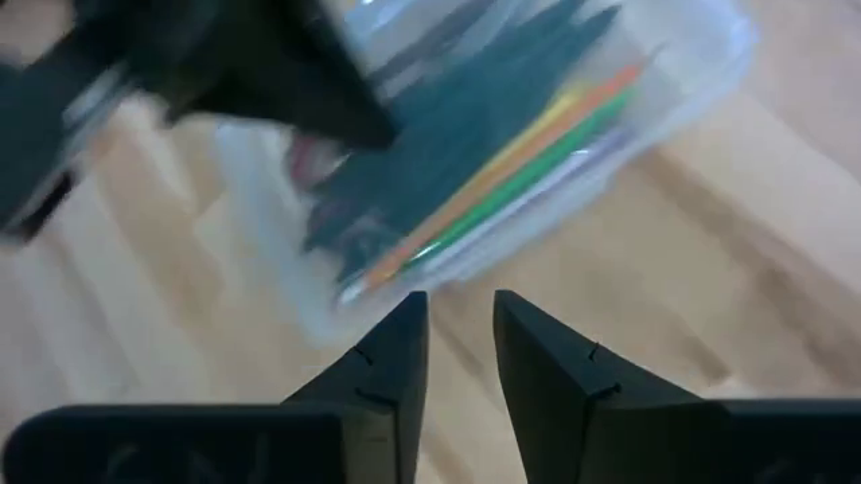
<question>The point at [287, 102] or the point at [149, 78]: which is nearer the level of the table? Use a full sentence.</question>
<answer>The one that's lower is the point at [287, 102].</answer>
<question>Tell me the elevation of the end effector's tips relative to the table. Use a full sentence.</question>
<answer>The fingertips are 10.5 cm off the table.</answer>
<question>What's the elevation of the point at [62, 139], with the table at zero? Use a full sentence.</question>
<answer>Measured up from the table, the point at [62, 139] is at 14.2 cm.</answer>
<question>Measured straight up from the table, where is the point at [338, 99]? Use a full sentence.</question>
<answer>Relative to the table, the height of the point at [338, 99] is 7.1 cm.</answer>
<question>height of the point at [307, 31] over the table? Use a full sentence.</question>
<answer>The point at [307, 31] is 8.7 cm above the table.</answer>
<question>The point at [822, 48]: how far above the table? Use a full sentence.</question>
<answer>Relative to the table, the height of the point at [822, 48] is 0.0 cm.</answer>
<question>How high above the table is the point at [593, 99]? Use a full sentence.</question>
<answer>Relative to the table, the height of the point at [593, 99] is 0.0 cm.</answer>
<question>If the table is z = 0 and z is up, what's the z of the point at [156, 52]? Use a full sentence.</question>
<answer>Measured up from the table, the point at [156, 52] is at 12.2 cm.</answer>
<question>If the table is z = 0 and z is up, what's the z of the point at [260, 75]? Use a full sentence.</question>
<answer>Measured up from the table, the point at [260, 75] is at 10.0 cm.</answer>
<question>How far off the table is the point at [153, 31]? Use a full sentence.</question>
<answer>The point at [153, 31] is 12.4 cm above the table.</answer>
